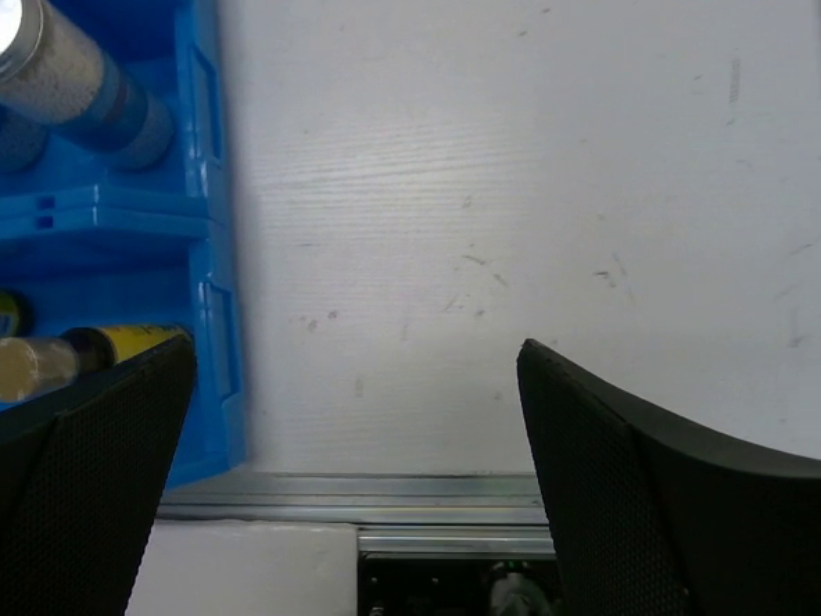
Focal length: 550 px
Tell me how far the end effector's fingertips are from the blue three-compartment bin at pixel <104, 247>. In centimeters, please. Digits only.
22.8
